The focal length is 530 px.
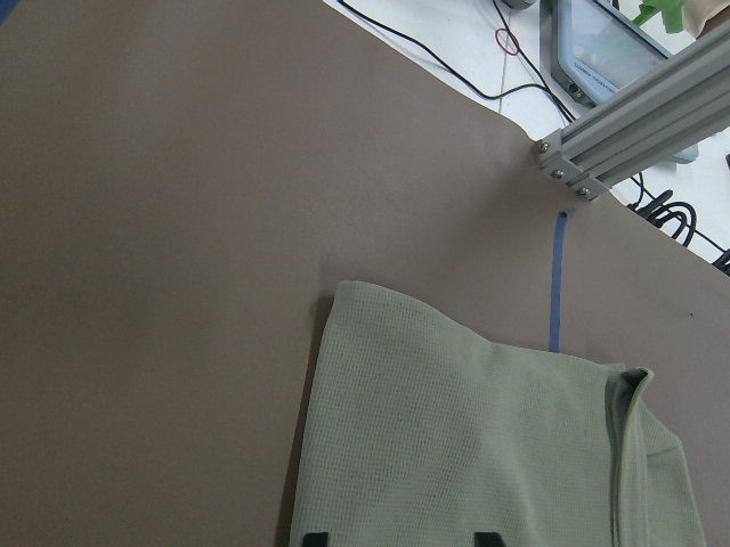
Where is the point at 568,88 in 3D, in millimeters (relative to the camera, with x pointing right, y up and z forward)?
(277, 258, 724)

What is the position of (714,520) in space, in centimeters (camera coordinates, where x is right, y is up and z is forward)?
(28.6, -20.0, 43.1)

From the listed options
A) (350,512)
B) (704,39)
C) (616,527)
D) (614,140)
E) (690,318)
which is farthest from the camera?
(690,318)

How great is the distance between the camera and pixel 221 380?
0.26 meters

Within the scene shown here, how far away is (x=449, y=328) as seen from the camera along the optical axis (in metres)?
0.35

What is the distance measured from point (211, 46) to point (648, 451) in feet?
1.42

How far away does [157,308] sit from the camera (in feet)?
0.85

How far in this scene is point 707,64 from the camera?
0.34 meters

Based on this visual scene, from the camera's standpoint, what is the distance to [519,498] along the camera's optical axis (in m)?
0.33

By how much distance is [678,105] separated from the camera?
372mm

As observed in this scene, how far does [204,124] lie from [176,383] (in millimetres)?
148

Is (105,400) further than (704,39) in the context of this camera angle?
No

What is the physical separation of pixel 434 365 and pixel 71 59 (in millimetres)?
265

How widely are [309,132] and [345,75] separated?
2.47 inches

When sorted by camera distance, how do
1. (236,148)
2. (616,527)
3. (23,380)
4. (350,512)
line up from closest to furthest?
1. (23,380)
2. (350,512)
3. (236,148)
4. (616,527)

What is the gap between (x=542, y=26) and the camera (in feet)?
2.49

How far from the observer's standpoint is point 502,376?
0.36 m

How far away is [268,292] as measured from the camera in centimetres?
29.1

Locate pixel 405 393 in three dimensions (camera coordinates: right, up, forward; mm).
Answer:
(24, -70, 315)

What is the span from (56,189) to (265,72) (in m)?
0.15

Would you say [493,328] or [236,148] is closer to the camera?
[236,148]

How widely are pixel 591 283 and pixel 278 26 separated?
31.7 centimetres

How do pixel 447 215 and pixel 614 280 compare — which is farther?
pixel 614 280
